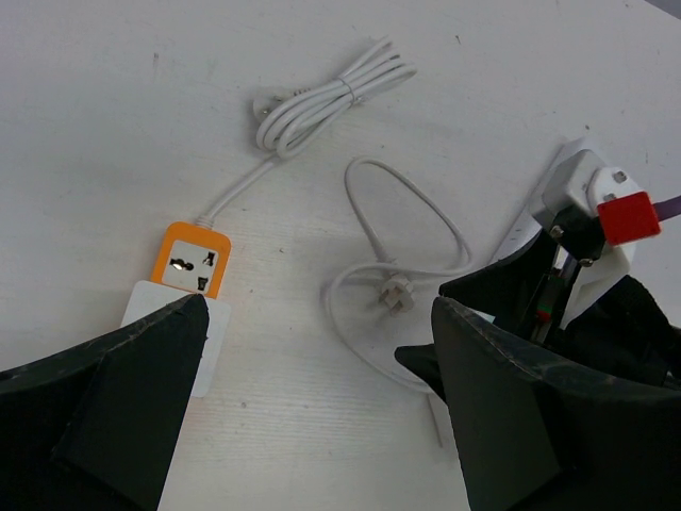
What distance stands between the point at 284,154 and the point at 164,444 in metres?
0.267

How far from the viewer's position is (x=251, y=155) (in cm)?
36.3

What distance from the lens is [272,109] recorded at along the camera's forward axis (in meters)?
0.345

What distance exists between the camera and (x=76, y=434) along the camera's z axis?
0.076 meters

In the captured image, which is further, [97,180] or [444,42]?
[444,42]

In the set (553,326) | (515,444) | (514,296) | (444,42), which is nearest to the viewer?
(515,444)

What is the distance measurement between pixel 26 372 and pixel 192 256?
235 mm

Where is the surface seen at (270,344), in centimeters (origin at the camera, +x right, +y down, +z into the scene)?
(-5.3, 7.2, 35.6)

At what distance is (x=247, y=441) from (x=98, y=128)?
0.907 ft

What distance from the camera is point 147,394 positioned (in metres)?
0.105

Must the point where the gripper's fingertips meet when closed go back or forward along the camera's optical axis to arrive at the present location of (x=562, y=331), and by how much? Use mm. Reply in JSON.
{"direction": "forward", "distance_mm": 67}

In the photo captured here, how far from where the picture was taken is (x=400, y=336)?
401 millimetres

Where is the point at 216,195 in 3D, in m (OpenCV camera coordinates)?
(-0.097, -0.054, 0.350)

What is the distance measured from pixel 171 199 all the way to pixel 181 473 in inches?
8.50

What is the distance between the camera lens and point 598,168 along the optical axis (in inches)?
7.67

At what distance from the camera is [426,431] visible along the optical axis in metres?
0.402

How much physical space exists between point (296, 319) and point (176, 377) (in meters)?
0.244

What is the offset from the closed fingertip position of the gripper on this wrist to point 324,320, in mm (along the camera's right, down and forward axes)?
(-2, 38, 226)

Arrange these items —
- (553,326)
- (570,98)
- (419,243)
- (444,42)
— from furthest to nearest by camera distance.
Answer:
(570,98)
(444,42)
(419,243)
(553,326)

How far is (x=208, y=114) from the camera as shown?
1.157 ft

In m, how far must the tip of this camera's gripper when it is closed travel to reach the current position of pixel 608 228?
0.128

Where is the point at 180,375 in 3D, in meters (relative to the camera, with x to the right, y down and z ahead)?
(-0.046, 0.035, 0.127)

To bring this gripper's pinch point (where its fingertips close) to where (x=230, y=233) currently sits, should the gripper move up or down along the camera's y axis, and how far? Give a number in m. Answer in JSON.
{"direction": "up", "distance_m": 0.038}

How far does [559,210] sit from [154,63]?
323 millimetres

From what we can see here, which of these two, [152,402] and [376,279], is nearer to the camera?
[152,402]

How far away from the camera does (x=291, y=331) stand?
363mm
